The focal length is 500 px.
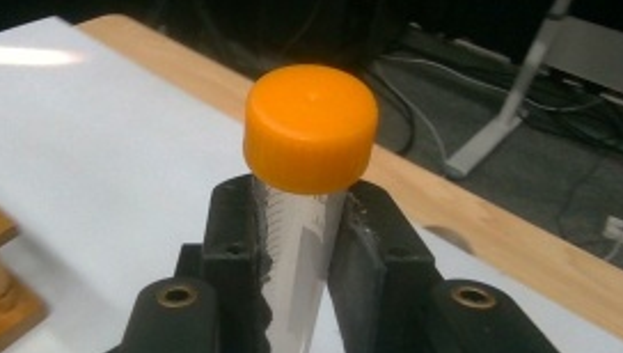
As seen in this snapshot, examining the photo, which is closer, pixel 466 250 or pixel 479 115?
pixel 466 250

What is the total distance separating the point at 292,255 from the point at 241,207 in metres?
0.01

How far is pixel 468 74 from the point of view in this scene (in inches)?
80.09

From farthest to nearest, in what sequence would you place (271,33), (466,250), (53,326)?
(271,33)
(466,250)
(53,326)

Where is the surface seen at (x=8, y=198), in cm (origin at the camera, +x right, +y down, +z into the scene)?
(-24.3, 1.7, 37.1)

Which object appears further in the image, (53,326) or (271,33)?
(271,33)

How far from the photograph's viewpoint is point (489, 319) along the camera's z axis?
0.07 metres

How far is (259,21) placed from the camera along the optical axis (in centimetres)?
160.1

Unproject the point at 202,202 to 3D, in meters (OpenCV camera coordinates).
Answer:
(-0.090, 0.022, 0.401)

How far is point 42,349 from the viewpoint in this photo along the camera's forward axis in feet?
0.93

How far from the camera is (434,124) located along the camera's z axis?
1738 millimetres

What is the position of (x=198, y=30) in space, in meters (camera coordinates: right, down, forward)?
(-0.381, -0.487, 1.646)

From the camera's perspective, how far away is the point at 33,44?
0.56 meters

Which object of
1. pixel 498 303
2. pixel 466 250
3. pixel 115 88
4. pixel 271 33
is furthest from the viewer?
pixel 271 33

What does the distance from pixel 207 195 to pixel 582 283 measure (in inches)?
12.30

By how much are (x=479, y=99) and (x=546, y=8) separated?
44.4 cm

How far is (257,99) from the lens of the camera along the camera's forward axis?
6.4 centimetres

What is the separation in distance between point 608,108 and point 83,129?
1968 mm

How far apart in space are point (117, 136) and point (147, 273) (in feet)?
0.55

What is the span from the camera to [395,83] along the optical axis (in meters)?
1.92

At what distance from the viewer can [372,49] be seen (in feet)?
5.89

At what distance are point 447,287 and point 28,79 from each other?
0.55 m

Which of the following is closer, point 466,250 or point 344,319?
point 344,319
